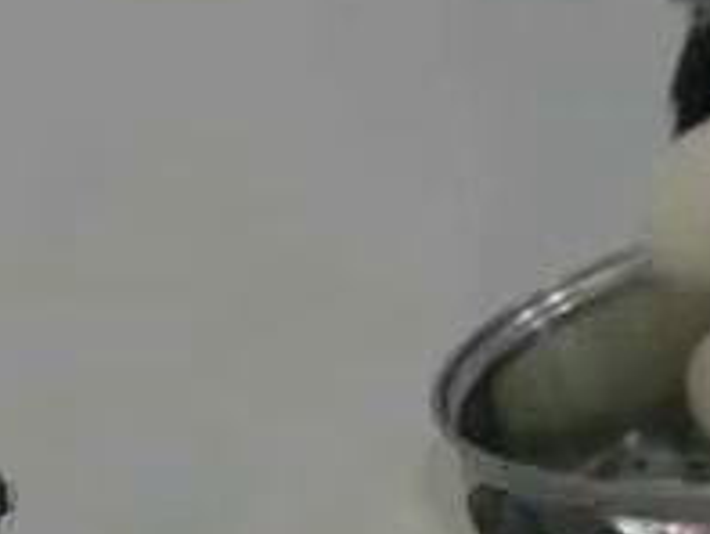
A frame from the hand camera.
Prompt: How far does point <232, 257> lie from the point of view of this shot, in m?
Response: That's 0.687 metres.

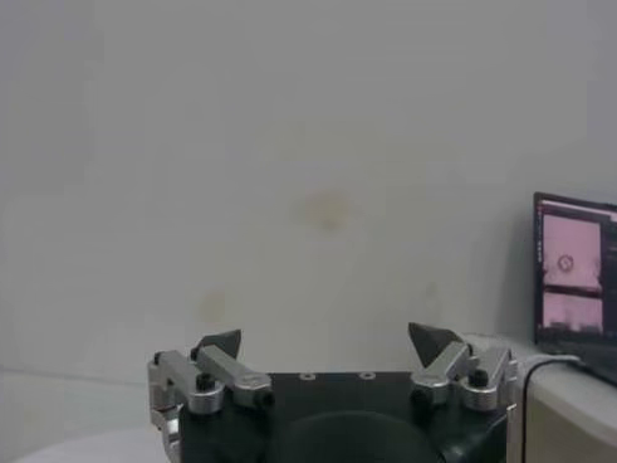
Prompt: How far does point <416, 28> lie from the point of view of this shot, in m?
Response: That's 0.697 metres.

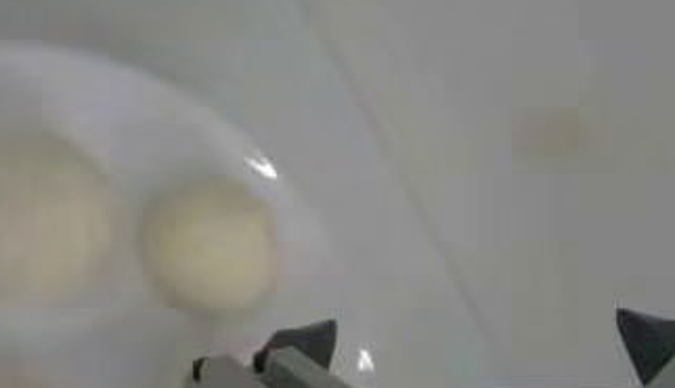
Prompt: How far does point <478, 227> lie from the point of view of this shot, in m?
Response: That's 0.591 metres.

